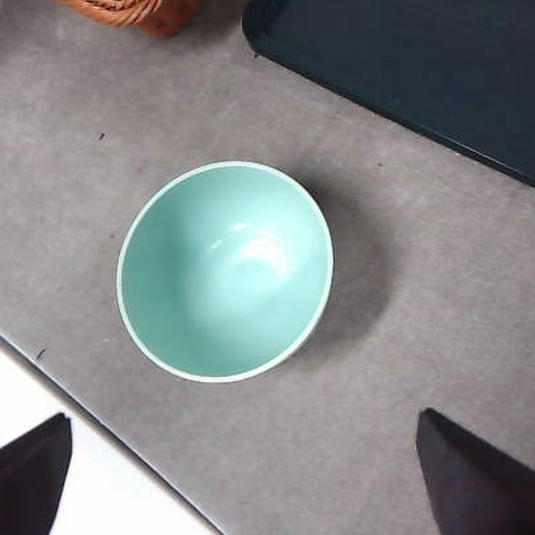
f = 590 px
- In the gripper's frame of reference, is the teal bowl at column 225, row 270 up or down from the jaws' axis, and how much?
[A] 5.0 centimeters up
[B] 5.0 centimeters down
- B
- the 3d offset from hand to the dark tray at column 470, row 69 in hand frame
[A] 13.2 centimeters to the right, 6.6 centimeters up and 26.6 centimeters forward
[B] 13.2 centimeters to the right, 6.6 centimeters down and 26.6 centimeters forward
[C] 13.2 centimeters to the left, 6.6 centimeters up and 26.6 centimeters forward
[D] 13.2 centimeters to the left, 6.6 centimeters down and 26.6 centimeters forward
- A
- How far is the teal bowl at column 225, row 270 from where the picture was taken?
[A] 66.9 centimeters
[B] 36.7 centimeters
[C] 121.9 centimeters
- B
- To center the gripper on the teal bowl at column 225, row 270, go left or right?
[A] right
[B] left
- B
